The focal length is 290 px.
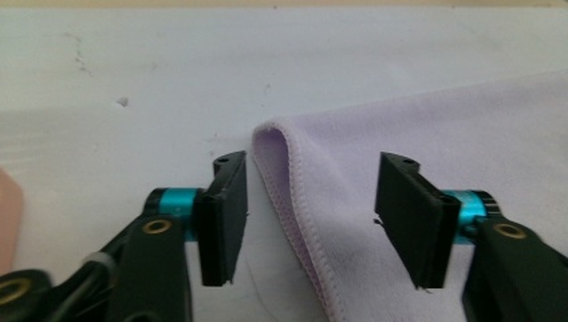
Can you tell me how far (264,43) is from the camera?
0.697ft

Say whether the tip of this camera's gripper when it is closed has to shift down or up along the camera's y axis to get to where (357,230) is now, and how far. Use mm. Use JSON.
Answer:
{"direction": "down", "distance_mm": 22}

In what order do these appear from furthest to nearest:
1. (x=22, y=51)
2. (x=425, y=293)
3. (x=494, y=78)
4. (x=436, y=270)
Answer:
(x=494, y=78), (x=22, y=51), (x=425, y=293), (x=436, y=270)

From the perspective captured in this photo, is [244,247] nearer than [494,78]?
Yes

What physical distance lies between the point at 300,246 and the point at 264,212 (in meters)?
0.03

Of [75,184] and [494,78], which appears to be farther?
[494,78]

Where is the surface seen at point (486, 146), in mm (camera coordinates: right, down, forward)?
(136, -9, 193)

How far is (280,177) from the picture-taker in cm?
13.6

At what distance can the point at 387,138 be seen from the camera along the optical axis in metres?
0.18

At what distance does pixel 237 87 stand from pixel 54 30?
12.1 centimetres

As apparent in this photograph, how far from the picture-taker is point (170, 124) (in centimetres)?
15.7

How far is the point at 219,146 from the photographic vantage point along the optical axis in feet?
0.51

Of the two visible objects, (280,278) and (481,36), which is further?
(481,36)

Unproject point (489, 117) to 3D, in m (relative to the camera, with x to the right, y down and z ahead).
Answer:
(0.151, -0.032, 0.212)

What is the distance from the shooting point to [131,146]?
145 millimetres

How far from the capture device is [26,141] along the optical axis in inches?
5.38

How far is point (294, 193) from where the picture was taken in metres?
0.12

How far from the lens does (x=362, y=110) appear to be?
0.18 m

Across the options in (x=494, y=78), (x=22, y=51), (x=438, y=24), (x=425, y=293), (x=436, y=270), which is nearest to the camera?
(x=436, y=270)

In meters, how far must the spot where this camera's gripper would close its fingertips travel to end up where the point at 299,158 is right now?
0.02

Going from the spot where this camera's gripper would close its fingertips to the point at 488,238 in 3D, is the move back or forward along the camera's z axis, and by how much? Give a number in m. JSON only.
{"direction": "back", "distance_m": 0.050}

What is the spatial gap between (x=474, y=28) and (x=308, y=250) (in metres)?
0.31

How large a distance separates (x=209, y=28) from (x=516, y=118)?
0.781ft

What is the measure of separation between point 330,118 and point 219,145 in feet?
0.22

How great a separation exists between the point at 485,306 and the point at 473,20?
0.33 meters

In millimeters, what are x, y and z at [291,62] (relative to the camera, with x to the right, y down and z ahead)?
(5, -70, 205)

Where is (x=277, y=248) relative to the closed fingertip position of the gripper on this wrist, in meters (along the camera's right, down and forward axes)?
(-0.012, 0.031, 0.016)
